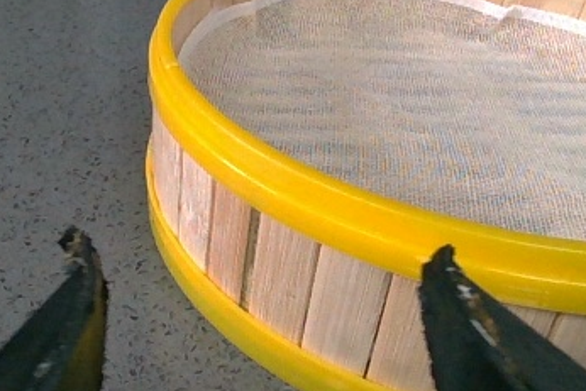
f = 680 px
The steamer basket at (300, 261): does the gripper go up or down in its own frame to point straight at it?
down

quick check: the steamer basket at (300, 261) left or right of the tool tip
right

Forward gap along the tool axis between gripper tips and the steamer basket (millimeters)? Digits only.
53

